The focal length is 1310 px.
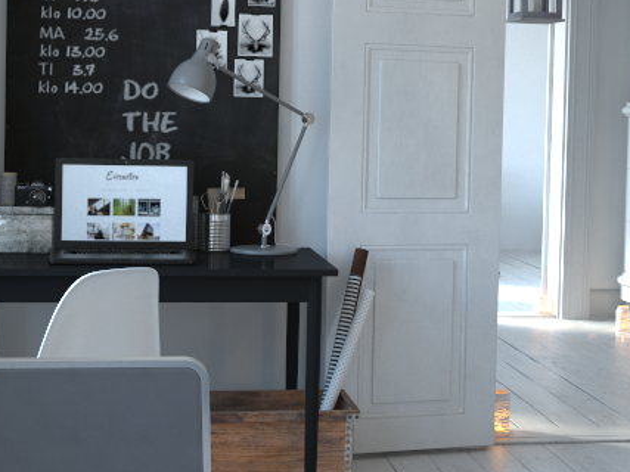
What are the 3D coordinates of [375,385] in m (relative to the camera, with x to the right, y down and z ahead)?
(0.22, 0.53, 4.73)

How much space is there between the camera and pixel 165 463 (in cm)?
240

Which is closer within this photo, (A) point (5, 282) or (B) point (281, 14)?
(A) point (5, 282)

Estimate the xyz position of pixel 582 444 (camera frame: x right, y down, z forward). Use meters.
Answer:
(1.02, 0.79, 5.00)

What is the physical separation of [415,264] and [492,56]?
81 cm

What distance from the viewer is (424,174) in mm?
4705

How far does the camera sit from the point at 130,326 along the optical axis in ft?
11.5

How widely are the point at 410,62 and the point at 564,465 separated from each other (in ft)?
5.06

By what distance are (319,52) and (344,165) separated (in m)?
0.45

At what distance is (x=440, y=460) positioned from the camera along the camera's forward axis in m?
4.74

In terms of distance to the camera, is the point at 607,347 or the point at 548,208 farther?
the point at 548,208

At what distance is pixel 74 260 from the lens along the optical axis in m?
3.99

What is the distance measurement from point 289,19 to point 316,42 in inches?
4.9

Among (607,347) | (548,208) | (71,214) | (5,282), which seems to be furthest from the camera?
(548,208)

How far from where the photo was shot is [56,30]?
454 cm

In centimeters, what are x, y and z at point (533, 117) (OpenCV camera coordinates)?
(203, -111, 1209)

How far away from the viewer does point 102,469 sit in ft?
7.84

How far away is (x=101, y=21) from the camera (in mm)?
4559

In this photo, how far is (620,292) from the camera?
26.2 feet

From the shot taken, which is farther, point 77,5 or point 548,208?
point 548,208

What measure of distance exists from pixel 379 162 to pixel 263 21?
654 mm

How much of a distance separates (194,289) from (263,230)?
0.51m

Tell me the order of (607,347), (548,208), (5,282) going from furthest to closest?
(548,208) > (607,347) > (5,282)
